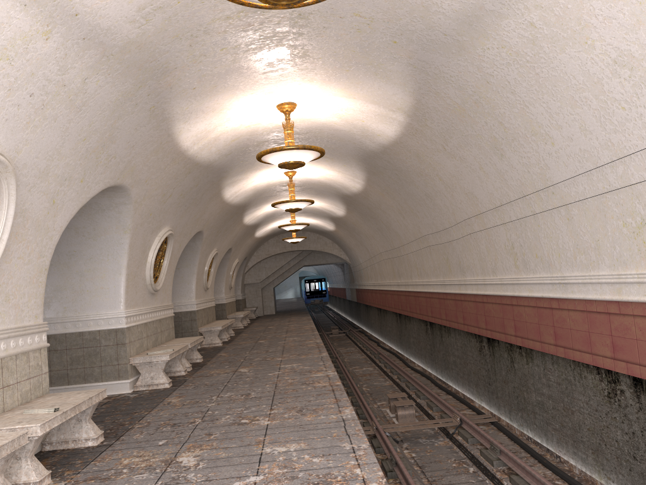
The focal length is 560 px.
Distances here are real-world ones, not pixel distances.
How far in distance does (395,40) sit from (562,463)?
5.25 meters

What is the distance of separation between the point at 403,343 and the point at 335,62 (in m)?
11.7

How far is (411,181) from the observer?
33.4 ft

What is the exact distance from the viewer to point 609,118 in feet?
14.8

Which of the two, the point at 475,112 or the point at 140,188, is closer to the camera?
the point at 475,112

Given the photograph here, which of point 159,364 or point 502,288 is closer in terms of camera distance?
point 502,288

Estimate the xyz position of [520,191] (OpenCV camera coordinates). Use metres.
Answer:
(2.34, -0.61, 6.64)

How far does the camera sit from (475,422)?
336 inches

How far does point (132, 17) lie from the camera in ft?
15.1

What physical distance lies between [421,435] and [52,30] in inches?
294

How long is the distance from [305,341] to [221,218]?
3.77 m

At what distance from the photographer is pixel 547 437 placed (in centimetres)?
719

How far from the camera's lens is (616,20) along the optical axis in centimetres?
381

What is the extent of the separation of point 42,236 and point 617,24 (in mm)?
5340

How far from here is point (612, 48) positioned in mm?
4020

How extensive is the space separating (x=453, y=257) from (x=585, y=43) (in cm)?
632

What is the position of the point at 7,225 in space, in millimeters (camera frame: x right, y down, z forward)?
(-2683, -147, 4754)

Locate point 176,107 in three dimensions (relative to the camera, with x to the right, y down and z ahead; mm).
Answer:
(-1760, -1624, 6715)

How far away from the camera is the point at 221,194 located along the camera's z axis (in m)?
12.2

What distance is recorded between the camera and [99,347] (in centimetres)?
844

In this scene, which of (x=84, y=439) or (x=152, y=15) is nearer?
(x=152, y=15)

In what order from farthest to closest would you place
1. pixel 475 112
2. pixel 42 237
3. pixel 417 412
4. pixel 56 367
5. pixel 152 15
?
pixel 417 412, pixel 56 367, pixel 475 112, pixel 42 237, pixel 152 15

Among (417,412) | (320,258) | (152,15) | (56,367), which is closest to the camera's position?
(152,15)
